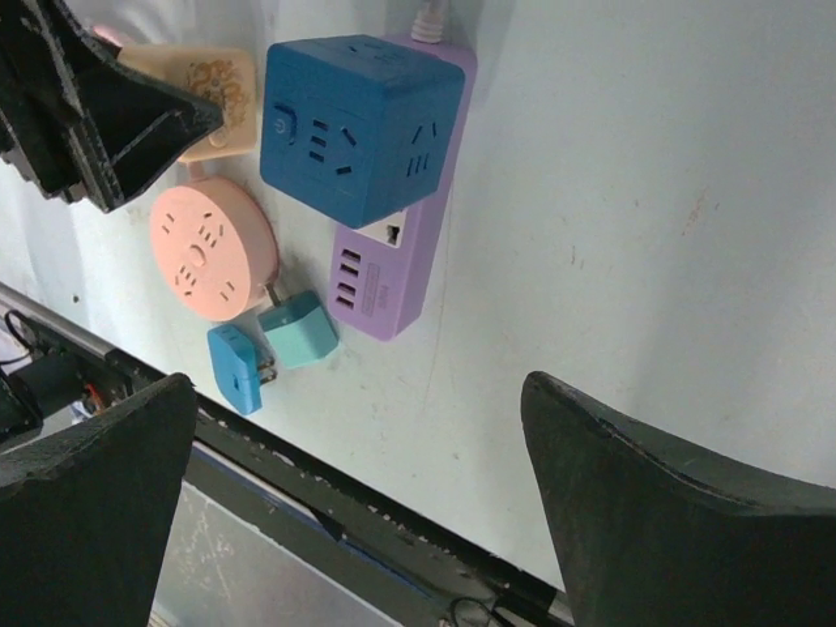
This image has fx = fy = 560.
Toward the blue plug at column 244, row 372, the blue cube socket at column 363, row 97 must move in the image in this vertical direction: down.
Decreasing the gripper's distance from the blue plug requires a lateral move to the left.
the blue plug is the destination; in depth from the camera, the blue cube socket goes farther
